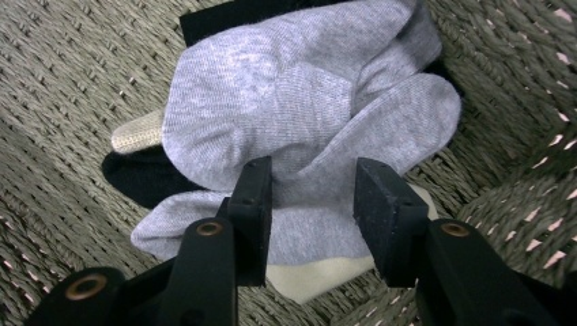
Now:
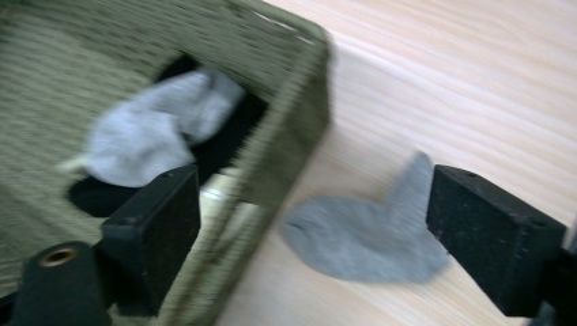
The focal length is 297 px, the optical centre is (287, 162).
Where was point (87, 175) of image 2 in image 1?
[153, 157]
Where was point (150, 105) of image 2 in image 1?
[304, 52]
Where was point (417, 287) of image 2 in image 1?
out of view
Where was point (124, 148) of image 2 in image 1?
[247, 138]
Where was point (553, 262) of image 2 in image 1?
on the gripper
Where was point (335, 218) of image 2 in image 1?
hidden
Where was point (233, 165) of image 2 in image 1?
hidden
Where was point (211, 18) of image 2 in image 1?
out of view
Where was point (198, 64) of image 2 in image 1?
out of view
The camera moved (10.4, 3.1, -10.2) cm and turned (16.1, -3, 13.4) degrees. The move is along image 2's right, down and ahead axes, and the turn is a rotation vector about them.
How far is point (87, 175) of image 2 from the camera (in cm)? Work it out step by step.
Same point in image 1: (153, 157)
Lens distortion: small
Without the rotation = (153, 157) rotated by (-16.1, 3, -13.4) degrees = (178, 272)
Disparity in y = 272 − 175 = 97 px
Pixels from centre = 272 − 162 = 110 px
Depth = (focal length × move down − pixels from centre × move ahead) / disparity = (297 × 3.1 − 110 × (-10.2)) / 97 = (920.7 − (-1122)) / 97 = 2042.7 / 97 = 21.1 cm
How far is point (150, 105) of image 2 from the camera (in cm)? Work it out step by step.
Same point in image 1: (304, 52)
Lens distortion: small
Without the rotation = (304, 52) rotated by (-16.1, 3, -13.4) degrees = (303, 137)
Disparity in x = 303 − 150 = 153 px
Pixels from centre = 303 − 287 = 16 px
Depth = (focal length × move right − pixels from centre × move ahead) / disparity = (297 × 10.4 − 16 × (-10.2)) / 153 = (3088.8 − (-163.2)) / 153 = 3252 / 153 = 21.3 cm
